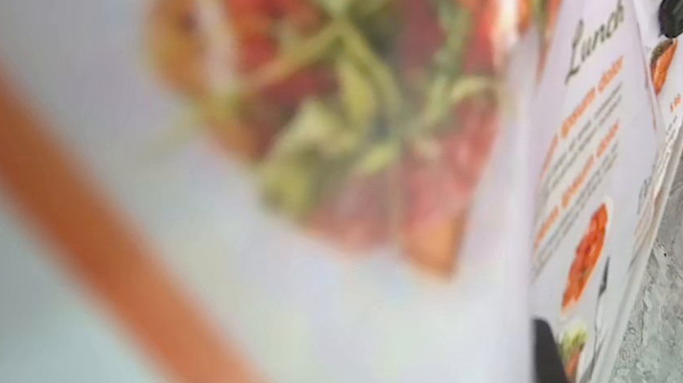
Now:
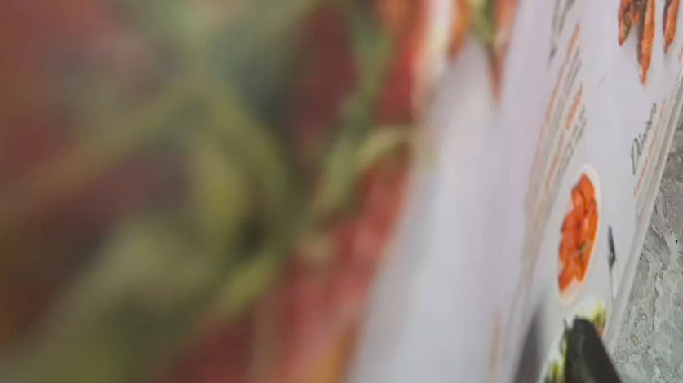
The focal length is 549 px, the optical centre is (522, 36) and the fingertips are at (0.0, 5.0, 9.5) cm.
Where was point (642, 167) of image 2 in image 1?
[645, 208]
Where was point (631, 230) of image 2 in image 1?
[626, 263]
